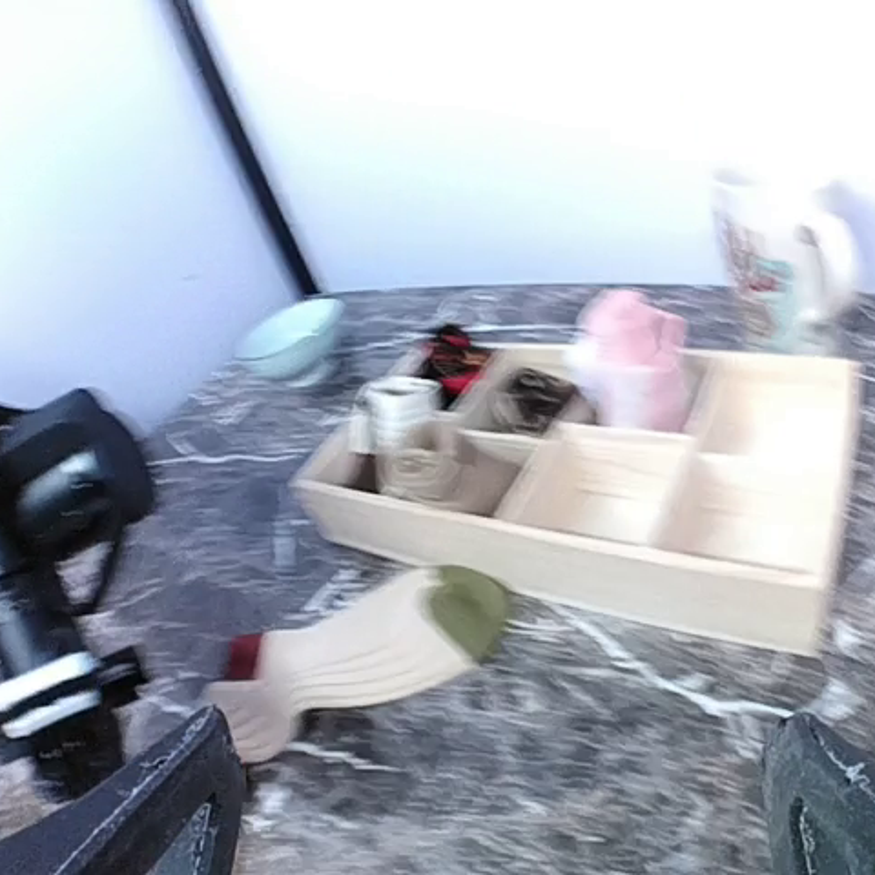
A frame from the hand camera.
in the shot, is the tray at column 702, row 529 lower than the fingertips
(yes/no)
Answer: no
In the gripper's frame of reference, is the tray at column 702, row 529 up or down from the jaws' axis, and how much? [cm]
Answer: 9.0 cm down
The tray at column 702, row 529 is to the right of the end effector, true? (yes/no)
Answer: yes
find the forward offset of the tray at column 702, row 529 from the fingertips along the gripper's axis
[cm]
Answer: ~20.0 cm
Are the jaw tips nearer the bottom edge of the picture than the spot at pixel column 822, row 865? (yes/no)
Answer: no
